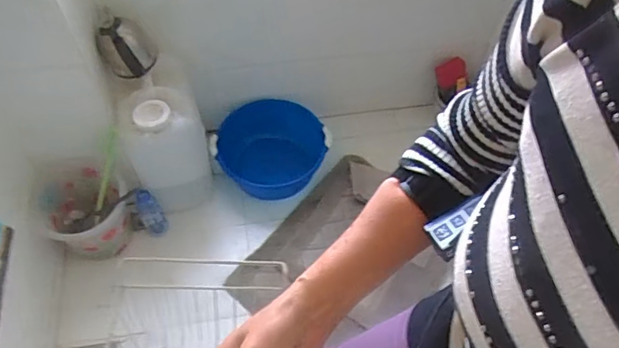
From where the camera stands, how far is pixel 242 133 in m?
1.668

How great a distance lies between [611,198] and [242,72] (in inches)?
58.40

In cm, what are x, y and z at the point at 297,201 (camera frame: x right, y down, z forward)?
(-4.0, 9.0, 163.4)

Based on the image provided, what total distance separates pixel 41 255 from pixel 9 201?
17.1cm

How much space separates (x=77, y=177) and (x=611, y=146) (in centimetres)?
147.6

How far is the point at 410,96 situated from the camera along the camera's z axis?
72.01 inches

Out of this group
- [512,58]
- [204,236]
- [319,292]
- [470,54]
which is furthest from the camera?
[470,54]

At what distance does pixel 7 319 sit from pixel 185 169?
59.8 centimetres

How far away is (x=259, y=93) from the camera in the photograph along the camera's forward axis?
171.1 cm

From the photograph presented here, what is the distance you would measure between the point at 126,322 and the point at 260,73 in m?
0.863

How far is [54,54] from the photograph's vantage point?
1.194 metres

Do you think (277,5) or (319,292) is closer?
(319,292)

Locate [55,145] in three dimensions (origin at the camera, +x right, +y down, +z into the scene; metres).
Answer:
(-0.696, -0.079, 1.361)

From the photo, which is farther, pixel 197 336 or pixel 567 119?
pixel 197 336

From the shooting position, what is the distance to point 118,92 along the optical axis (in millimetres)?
1346

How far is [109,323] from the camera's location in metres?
1.409

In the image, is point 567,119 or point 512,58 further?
point 512,58

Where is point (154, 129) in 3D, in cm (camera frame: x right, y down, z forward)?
(-39.7, -11.4, 127.3)

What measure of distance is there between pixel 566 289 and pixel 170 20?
1.355 meters

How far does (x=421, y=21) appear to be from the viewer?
166.6cm

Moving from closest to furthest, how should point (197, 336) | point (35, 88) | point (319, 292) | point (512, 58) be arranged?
point (512, 58), point (319, 292), point (35, 88), point (197, 336)

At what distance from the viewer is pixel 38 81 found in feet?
4.001

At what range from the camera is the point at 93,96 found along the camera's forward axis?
131.5cm
